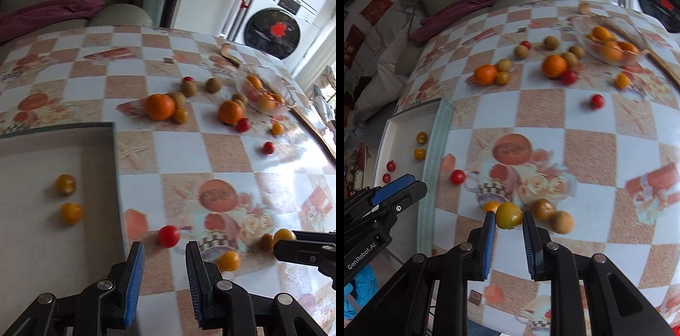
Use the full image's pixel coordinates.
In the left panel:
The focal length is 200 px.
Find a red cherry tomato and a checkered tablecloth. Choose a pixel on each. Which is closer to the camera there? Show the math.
Red cherry tomato: at (168, 236), depth ≈ 18.4 cm
Checkered tablecloth: at (182, 149), depth ≈ 24.5 cm
Comparison: 18.4 < 24.5
Closer: red cherry tomato
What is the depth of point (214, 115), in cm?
28.4
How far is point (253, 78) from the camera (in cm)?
30.9
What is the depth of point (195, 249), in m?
0.112
